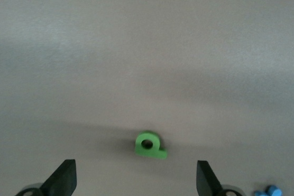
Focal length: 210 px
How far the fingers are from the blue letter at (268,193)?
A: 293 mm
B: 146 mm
B
